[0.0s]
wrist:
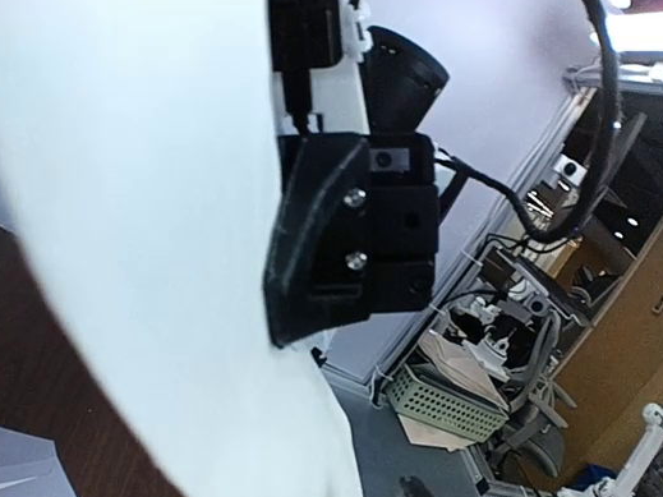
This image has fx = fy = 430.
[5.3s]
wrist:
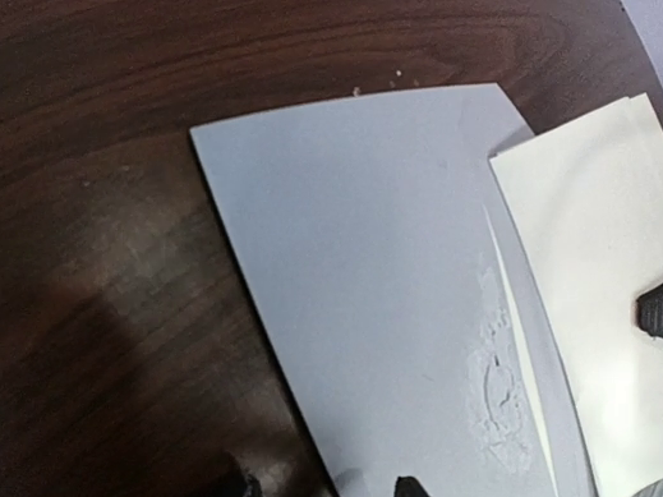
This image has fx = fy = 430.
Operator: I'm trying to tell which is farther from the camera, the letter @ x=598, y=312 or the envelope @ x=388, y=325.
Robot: The letter.
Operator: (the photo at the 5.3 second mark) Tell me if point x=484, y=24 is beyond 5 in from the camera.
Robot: Yes.
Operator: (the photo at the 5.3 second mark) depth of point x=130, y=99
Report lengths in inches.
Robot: 4 in.
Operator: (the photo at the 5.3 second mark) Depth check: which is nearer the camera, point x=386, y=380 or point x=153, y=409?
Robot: Point x=153, y=409.
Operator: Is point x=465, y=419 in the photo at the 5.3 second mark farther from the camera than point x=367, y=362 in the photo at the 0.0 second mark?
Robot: No.
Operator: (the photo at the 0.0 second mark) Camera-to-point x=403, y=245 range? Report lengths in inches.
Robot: 6 in.
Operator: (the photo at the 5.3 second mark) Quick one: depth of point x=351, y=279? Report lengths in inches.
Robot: 4 in.
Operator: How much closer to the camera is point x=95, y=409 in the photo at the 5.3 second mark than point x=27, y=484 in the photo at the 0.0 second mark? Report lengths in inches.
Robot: 8 in.
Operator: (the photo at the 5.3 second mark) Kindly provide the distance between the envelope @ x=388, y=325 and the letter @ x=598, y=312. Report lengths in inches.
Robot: 4 in.
